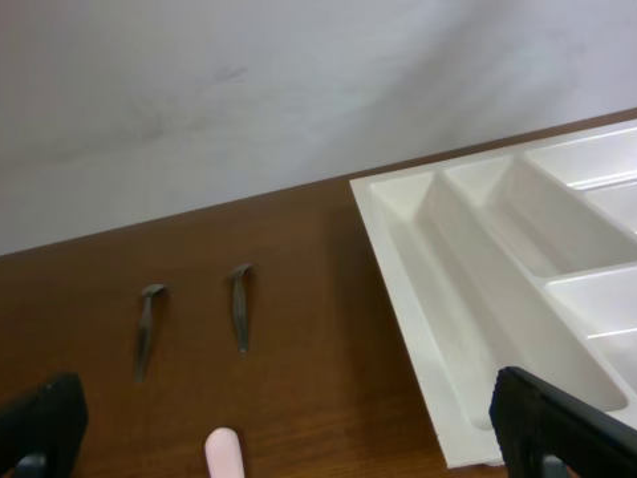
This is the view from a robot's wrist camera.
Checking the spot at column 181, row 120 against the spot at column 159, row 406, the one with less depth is the spot at column 159, row 406.
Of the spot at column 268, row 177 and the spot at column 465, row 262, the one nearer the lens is the spot at column 465, row 262.
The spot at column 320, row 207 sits 552 millimetres from the camera.
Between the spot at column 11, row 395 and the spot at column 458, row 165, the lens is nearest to the spot at column 11, row 395.
